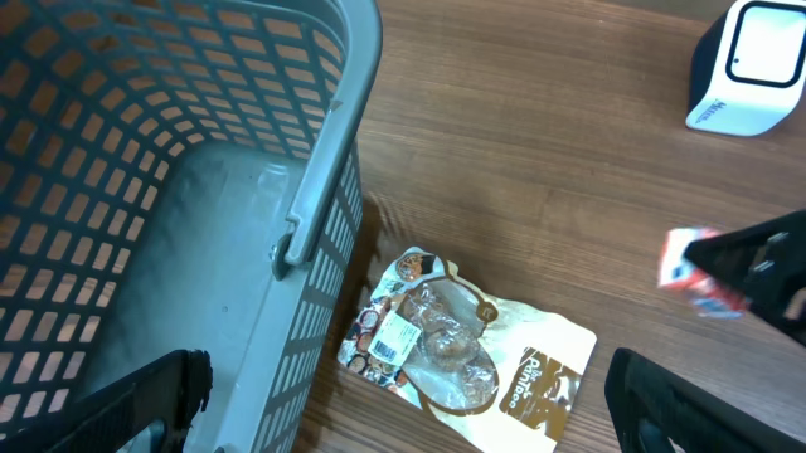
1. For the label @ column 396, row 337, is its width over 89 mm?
No.
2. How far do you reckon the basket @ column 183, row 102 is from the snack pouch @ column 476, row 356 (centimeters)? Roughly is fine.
About 39 cm.
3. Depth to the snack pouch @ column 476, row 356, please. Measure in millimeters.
About 409 mm.
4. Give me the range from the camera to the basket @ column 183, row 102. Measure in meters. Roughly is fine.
About 0.41 m.
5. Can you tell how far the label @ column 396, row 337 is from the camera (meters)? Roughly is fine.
About 0.42 m.
